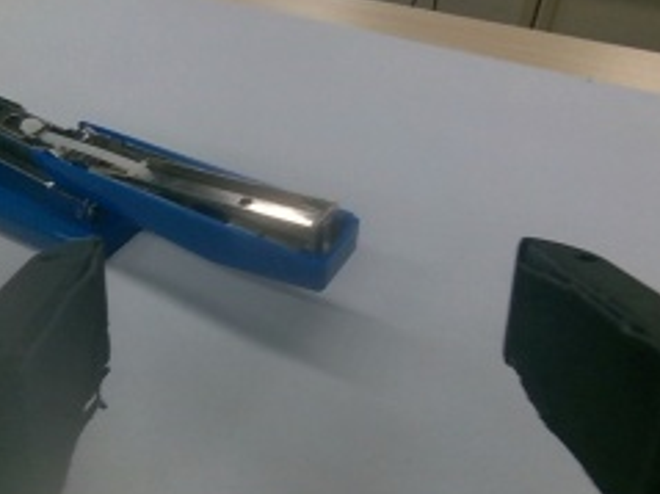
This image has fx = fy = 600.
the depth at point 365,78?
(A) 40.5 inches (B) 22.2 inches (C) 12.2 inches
C
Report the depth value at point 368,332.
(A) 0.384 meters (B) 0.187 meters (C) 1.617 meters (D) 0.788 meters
B
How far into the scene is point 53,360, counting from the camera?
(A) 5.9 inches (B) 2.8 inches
B
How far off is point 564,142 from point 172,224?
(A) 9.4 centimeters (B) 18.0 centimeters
B
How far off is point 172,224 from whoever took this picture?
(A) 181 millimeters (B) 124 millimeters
A
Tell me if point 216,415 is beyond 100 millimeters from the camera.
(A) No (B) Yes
B
